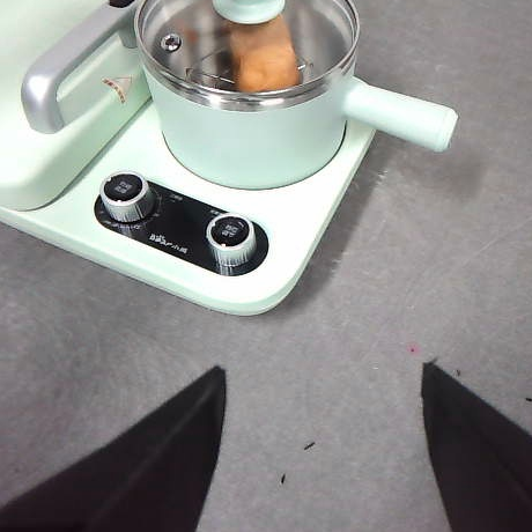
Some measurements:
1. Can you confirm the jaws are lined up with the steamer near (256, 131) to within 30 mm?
no
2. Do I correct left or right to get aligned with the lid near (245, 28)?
I'm going with left.
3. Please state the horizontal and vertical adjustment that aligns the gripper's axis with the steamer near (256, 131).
Shift 45 mm left and 24 mm up.
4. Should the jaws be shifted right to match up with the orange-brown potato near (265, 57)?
no
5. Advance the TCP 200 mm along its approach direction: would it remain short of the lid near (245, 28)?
yes
